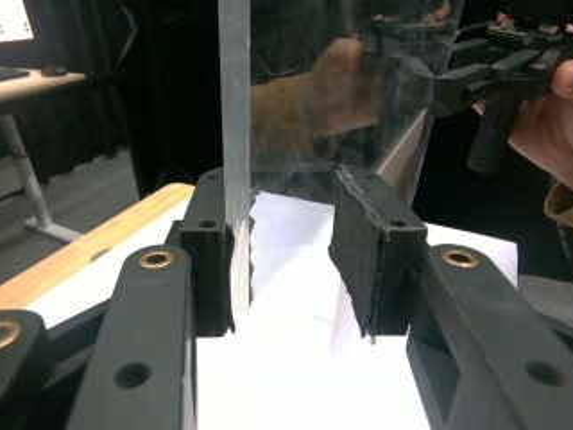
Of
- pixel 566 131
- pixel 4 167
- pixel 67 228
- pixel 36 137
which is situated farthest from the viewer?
pixel 36 137

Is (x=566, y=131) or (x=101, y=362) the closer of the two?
(x=101, y=362)

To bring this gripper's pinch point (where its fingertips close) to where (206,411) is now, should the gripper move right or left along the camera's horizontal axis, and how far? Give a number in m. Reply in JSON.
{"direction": "left", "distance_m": 0.067}

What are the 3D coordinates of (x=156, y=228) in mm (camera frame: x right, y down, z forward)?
(-202, 21, 593)

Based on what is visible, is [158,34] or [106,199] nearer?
[158,34]

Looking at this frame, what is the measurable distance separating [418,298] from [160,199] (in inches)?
26.99

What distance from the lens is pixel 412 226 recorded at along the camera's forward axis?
8.6 centimetres

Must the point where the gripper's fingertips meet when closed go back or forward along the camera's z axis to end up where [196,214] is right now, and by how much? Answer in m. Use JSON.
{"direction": "back", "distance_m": 0.019}

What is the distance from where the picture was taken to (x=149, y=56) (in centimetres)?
114.1

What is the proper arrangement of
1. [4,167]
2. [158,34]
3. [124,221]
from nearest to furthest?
[124,221], [158,34], [4,167]

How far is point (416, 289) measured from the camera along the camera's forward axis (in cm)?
8.5

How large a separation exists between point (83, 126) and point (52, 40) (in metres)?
0.53

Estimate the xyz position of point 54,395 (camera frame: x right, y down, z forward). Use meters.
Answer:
(-0.036, 0.028, 0.057)

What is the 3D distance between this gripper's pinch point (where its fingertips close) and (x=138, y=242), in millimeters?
500

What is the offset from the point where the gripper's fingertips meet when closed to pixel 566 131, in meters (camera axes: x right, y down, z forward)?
(0.218, -0.060, 0.205)

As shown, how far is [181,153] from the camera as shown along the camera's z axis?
1330mm

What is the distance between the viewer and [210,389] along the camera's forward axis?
1.137 ft

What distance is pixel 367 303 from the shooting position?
93 millimetres

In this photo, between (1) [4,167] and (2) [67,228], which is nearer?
(1) [4,167]

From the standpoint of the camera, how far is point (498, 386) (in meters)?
0.05

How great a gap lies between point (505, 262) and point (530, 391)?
1.672 ft

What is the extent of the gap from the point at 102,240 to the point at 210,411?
375 mm

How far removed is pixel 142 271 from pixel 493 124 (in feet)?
1.05

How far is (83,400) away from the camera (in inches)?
1.73

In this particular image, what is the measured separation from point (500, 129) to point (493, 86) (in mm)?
81

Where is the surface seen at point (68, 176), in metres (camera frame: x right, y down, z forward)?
(-1.426, -0.252, 2.457)

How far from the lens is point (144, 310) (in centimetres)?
6.0
